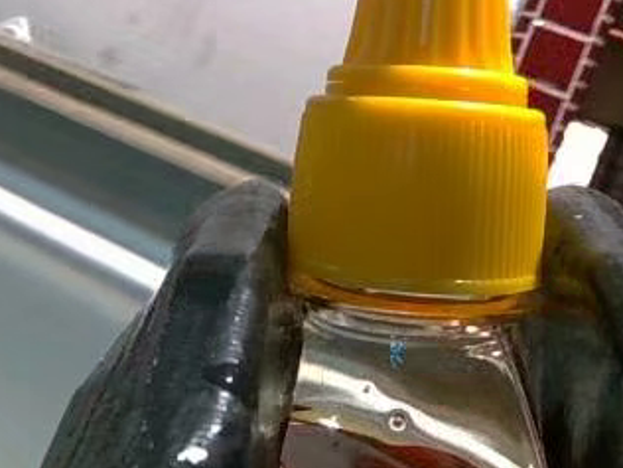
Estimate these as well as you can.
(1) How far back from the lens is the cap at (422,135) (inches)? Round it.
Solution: Looks like 3 inches.
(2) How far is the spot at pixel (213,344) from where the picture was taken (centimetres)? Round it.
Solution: Approximately 7 centimetres.
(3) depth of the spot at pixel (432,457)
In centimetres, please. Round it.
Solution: Looks like 8 centimetres.
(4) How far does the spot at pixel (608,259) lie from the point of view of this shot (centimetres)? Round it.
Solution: The depth is 8 centimetres.
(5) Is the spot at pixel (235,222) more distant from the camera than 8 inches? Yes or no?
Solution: no
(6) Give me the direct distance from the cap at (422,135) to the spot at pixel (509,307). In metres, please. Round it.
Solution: Somewhere around 0.02 metres.
